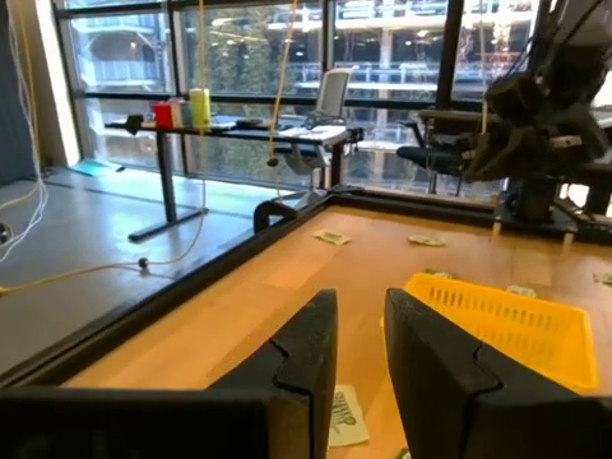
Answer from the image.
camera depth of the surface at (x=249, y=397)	0.03 metres
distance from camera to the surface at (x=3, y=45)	3.58 metres
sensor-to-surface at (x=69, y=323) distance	1.92 metres
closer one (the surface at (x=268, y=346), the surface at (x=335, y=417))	The surface at (x=268, y=346)
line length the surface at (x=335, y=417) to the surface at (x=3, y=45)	4.55 metres
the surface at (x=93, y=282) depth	2.28 metres
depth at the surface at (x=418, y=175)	3.13 metres
